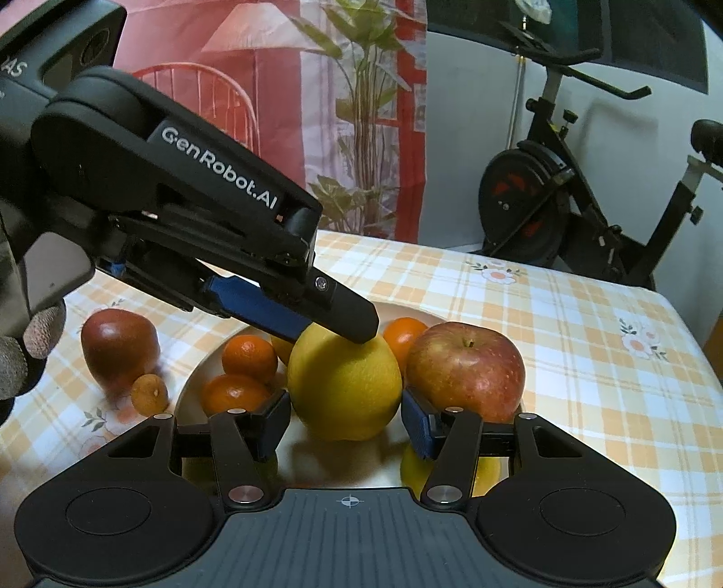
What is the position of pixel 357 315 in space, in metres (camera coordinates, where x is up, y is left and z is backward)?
(0.000, -0.004, -0.128)

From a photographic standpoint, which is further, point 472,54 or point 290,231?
point 472,54

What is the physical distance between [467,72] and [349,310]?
4.841ft

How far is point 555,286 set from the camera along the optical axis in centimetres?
32.0

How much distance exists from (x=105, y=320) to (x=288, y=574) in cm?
21.7

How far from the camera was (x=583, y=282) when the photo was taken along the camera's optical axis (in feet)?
1.087

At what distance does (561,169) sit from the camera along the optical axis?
2.833 ft

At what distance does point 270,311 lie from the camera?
0.165 metres

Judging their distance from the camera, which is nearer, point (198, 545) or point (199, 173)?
point (198, 545)

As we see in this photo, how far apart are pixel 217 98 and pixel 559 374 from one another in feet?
2.415

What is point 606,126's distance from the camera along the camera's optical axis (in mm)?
823

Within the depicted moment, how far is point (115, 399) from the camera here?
0.668 ft

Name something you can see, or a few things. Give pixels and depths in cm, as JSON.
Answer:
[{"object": "red-yellow apple", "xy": [466, 366], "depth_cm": 14.7}, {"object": "dark red apple", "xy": [119, 346], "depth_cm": 18.2}, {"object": "small brown fruit", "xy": [150, 394], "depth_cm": 18.4}, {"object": "bowl", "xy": [194, 380], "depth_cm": 19.0}]

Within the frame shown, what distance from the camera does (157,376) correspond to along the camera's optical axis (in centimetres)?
19.5

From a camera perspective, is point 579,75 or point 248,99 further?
point 579,75

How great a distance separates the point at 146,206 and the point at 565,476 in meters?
0.118

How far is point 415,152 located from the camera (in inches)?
34.53

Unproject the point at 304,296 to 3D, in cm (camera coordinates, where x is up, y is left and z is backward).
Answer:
(0.7, 1.4, -11.4)
